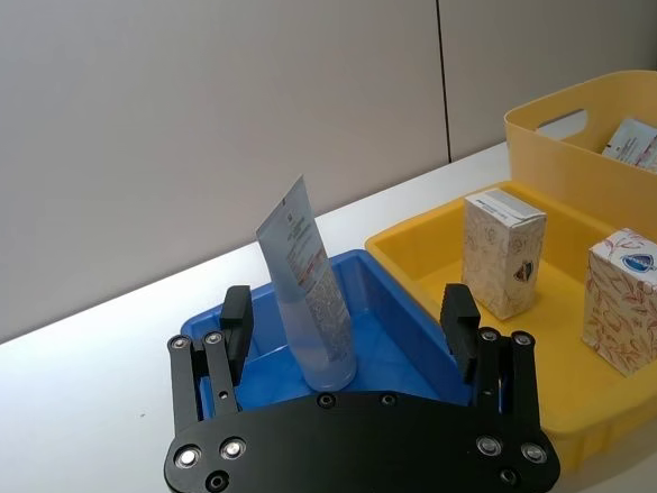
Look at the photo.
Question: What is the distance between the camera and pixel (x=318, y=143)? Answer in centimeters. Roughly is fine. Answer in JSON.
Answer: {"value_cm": 54}

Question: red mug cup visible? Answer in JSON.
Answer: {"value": false}

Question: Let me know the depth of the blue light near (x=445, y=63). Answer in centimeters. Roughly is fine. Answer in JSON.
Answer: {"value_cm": null}

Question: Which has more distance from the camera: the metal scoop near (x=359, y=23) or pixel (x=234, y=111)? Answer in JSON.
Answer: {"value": null}

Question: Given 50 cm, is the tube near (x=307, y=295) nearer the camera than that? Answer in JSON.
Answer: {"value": true}

